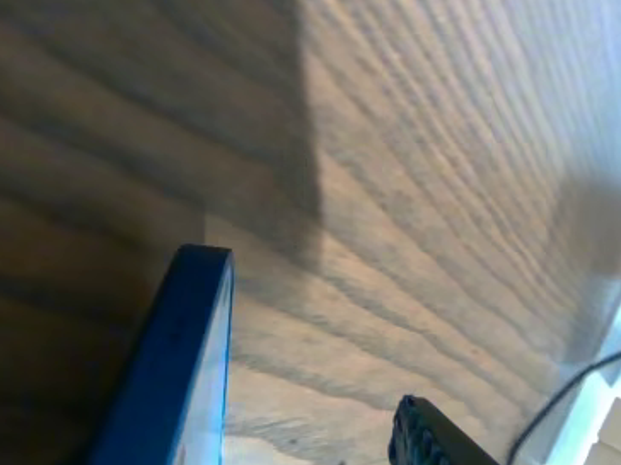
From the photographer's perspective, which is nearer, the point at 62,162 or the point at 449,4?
the point at 62,162

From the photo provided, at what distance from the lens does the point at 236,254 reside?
0.10m

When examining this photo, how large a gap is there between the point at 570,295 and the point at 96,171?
34.9cm

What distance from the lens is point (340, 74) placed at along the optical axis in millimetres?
107

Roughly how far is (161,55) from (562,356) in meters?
0.42

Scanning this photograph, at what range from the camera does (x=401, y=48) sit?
0.393ft

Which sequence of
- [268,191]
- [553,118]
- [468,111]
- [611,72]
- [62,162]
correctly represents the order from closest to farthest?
[62,162]
[268,191]
[468,111]
[553,118]
[611,72]

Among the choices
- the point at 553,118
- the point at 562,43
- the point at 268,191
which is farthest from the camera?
the point at 553,118

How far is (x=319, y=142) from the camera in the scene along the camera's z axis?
0.11 meters

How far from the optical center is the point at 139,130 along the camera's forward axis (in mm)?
77

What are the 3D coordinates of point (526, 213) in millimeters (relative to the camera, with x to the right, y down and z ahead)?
(86, -8, 228)

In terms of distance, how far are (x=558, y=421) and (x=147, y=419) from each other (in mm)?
551

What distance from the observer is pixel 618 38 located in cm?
24.2

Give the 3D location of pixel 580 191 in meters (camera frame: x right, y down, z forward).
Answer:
(0.135, -0.021, 0.285)

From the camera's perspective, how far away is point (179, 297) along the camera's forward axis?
68mm

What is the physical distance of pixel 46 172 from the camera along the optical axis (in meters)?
0.07

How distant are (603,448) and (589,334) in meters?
0.52

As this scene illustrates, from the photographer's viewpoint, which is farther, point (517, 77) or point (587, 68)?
point (587, 68)

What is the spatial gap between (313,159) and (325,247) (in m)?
0.02

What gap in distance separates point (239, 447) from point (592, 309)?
40.0 cm

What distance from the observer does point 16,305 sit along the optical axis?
71 mm

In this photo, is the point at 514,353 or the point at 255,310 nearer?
the point at 255,310

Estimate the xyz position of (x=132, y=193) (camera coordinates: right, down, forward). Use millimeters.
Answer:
(-26, -6, 79)
